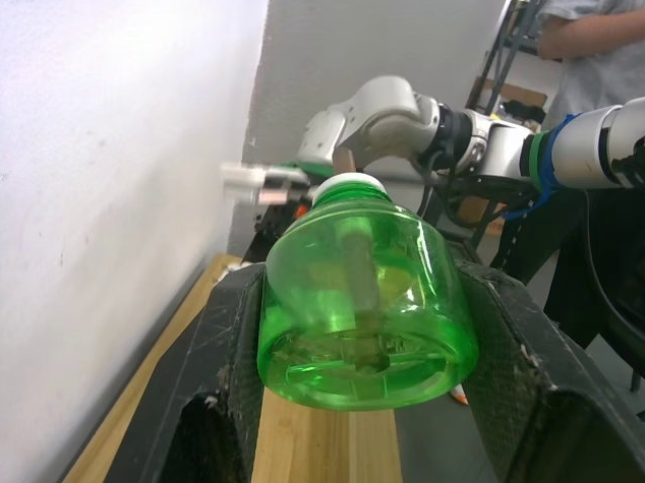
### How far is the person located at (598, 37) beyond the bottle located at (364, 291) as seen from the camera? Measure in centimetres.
81.1 centimeters.

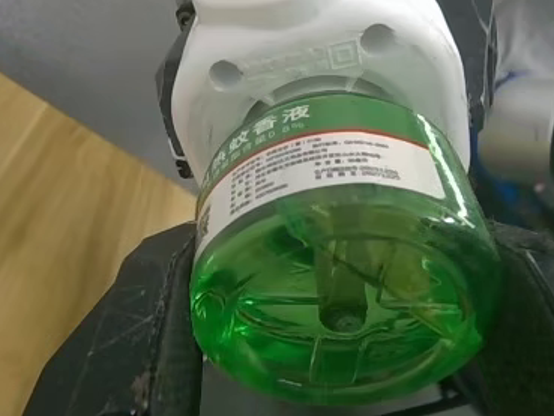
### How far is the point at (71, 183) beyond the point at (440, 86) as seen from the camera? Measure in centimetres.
36.1 centimeters.

